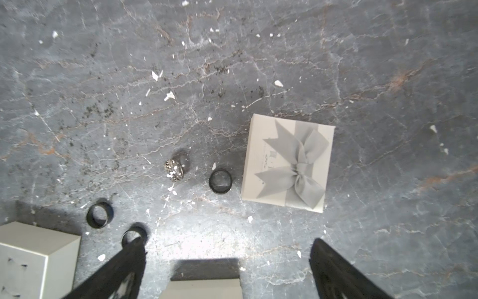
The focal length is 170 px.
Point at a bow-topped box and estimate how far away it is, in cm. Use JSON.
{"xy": [287, 163], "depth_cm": 15.2}
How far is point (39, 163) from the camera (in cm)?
17.2
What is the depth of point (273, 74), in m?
0.172
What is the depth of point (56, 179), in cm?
17.2
